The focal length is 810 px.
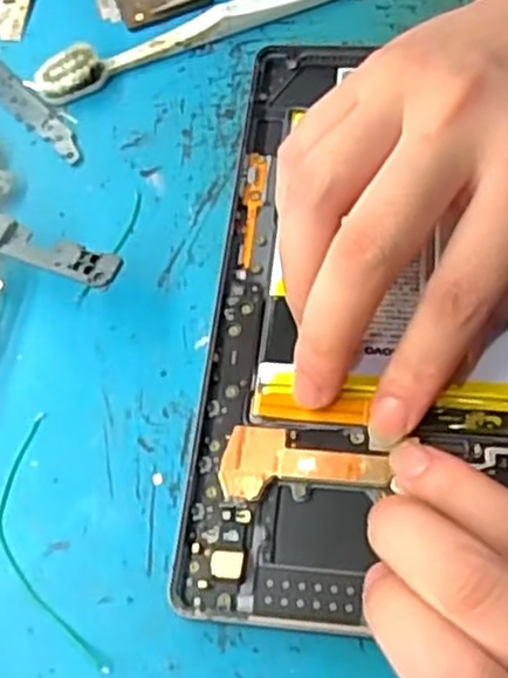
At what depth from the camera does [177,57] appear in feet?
1.038

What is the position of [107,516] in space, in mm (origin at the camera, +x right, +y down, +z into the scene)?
(-44, 53, 247)

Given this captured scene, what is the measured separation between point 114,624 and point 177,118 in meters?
0.179

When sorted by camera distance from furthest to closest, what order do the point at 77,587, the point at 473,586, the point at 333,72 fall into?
1. the point at 333,72
2. the point at 77,587
3. the point at 473,586

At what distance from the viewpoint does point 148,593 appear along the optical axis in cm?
23.7

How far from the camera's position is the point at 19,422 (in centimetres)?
26.4

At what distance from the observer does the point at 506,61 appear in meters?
0.221

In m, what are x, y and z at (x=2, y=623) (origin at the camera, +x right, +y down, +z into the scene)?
(-0.071, 0.081, 0.238)

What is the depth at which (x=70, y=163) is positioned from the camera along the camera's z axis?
0.990ft

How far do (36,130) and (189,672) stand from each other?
0.201 meters

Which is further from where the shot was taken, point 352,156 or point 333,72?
point 333,72

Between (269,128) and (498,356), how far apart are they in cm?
12.1

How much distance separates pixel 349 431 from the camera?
0.243 meters

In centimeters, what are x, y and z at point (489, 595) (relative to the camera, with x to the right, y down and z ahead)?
(5.2, 5.6, 17.8)

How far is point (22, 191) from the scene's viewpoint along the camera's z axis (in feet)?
0.968

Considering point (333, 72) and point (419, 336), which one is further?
point (333, 72)

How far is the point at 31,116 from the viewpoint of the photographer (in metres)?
0.313

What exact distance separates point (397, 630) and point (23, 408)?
13.9 centimetres

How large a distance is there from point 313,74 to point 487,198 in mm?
120

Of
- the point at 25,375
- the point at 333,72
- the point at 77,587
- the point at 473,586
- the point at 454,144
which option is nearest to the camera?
the point at 473,586

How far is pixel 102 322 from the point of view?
0.900 feet

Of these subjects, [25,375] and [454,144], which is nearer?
[454,144]
